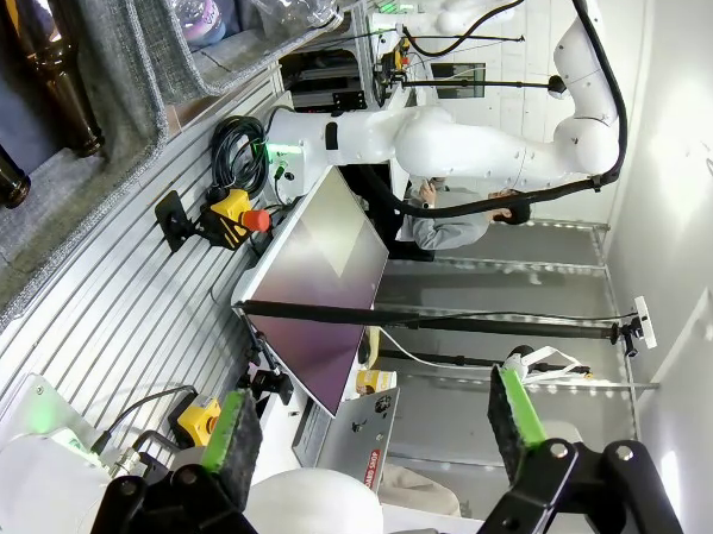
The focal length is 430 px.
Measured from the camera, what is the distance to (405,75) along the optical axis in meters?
2.209

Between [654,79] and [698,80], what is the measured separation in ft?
2.255

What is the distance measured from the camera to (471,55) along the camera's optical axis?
2959mm

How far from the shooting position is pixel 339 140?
0.845 metres

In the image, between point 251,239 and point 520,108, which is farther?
point 520,108

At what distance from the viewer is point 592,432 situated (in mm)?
2483

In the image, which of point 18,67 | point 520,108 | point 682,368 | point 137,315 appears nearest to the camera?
point 18,67

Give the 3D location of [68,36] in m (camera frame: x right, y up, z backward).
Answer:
(-0.199, 0.162, -0.221)

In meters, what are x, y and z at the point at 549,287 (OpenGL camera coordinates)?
(1.612, -0.163, -3.366)

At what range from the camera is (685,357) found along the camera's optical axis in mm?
2066

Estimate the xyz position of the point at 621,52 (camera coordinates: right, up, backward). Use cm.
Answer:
(200.5, 163.6, -254.6)

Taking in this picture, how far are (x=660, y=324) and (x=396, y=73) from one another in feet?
7.788

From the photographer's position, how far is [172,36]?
271 millimetres

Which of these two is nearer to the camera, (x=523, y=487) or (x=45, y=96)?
(x=523, y=487)

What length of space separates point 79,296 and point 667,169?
3239 millimetres

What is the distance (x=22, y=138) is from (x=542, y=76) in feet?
11.338

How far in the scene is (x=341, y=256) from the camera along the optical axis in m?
1.091

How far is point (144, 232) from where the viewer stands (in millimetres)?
570

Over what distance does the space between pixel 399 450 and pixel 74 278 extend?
2535 mm

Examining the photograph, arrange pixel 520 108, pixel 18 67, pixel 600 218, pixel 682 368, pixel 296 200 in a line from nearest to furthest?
pixel 18 67, pixel 296 200, pixel 682 368, pixel 520 108, pixel 600 218

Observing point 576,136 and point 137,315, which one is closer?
point 137,315

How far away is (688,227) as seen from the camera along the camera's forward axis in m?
2.104

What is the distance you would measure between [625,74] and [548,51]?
2.140 feet
